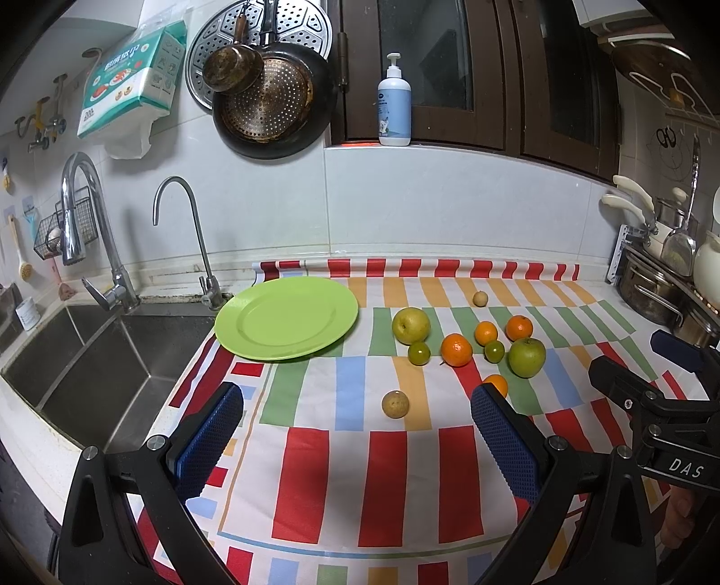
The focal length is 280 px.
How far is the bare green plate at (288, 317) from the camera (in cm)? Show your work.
True size: about 22.2 cm
Opposite edges: (214, 333), (358, 303)
Size in the image = sqrt((358 - 214)^2 + (333 - 303)^2) = 147 px
Distance = focal length * true size / size in the image = 280 * 22.2 / 147 = 42.3 cm
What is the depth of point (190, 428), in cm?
7.0
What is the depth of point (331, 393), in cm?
29.6
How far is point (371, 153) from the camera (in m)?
0.44
